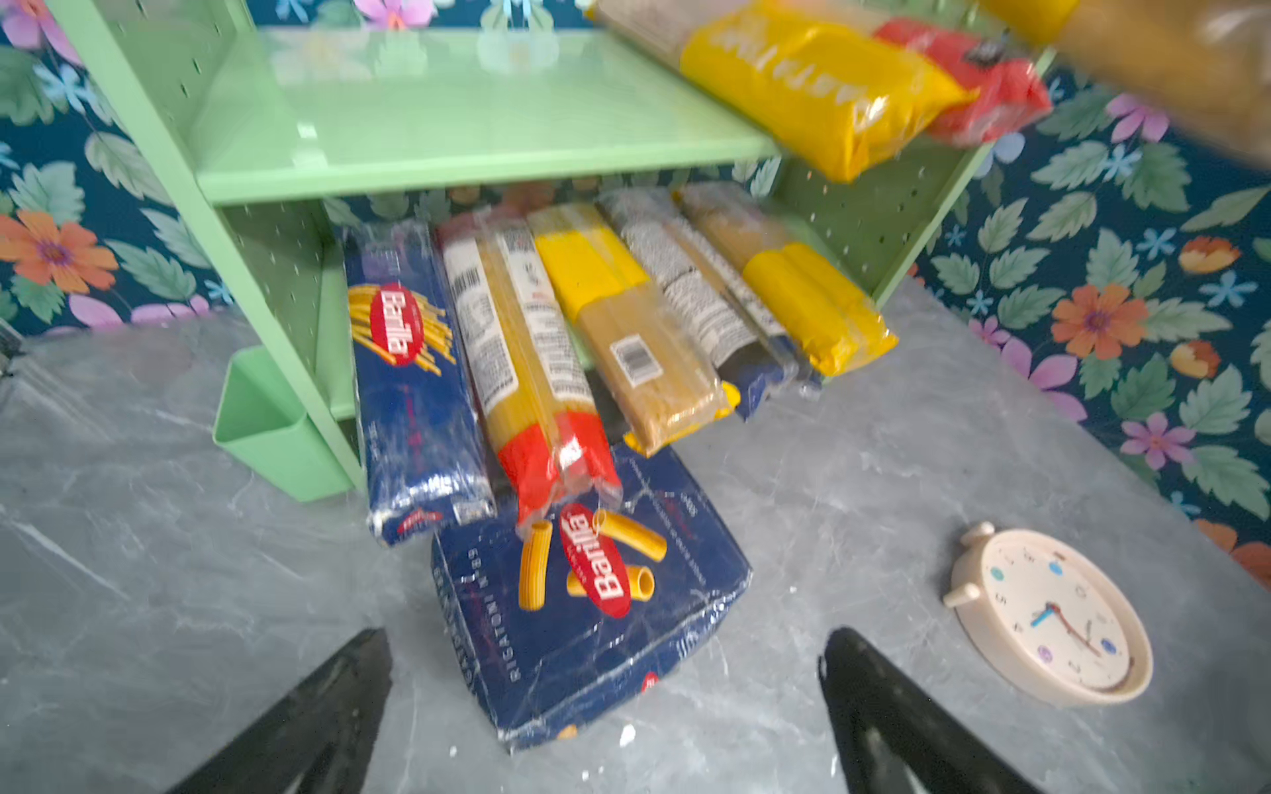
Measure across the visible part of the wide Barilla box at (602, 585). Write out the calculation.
Physical size ≈ 20.4 cm
Opposite edges: (457, 657), (725, 526)
Apparent size = √((725 - 457)² + (657 - 526)²) = 298 px
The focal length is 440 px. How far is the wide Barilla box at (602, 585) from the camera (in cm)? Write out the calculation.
Depth = focal length · physical size / apparent size = 440 · 20.4 / 298 = 30.1 cm
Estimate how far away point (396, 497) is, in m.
0.23
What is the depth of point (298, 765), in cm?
6.6
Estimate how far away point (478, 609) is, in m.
0.30
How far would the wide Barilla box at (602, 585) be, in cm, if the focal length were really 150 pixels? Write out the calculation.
Depth = focal length · physical size / apparent size = 150 · 20.4 / 298 = 10.3 cm
